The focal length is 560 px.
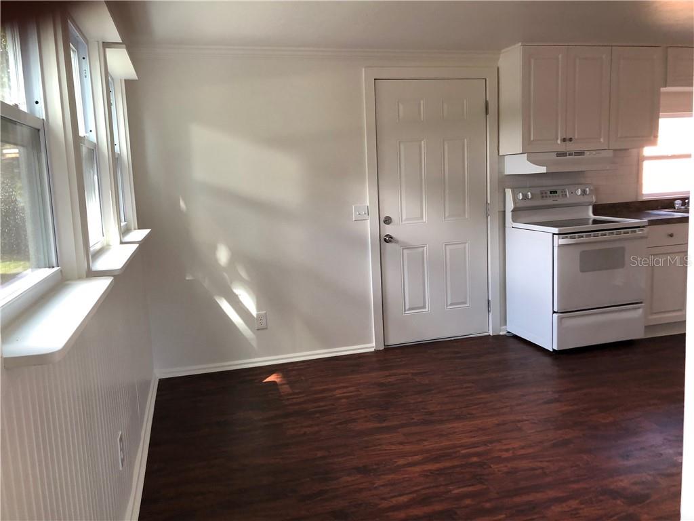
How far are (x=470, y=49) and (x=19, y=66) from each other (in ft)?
10.4

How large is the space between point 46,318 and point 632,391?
319cm

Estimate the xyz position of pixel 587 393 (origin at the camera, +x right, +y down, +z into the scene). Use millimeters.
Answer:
(1407, 774, 3291)

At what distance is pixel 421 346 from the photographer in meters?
4.25

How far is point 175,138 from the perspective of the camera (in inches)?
145

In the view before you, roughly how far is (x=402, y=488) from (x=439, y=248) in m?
2.22

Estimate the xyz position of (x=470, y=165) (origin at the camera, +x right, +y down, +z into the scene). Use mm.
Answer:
(928, -713, 4250)

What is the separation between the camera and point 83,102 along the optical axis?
2.33 m

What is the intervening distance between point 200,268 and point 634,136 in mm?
3277

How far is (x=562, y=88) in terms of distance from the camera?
3986mm

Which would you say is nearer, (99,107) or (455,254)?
(99,107)

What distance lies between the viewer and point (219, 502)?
2326 millimetres

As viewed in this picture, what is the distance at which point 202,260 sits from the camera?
12.5 ft

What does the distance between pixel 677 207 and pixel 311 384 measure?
3407mm

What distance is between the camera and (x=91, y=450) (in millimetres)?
1593

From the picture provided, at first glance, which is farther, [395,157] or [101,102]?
[395,157]

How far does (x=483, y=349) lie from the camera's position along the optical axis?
13.6 feet

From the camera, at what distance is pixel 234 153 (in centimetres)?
377

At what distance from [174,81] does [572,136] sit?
2.78 m

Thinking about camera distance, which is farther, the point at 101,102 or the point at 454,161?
the point at 454,161

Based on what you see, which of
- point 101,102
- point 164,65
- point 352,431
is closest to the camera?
point 101,102

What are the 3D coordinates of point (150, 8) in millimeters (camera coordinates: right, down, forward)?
(-979, -1257, 2812)

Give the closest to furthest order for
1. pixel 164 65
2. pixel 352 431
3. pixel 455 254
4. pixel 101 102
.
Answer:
pixel 101 102 → pixel 352 431 → pixel 164 65 → pixel 455 254
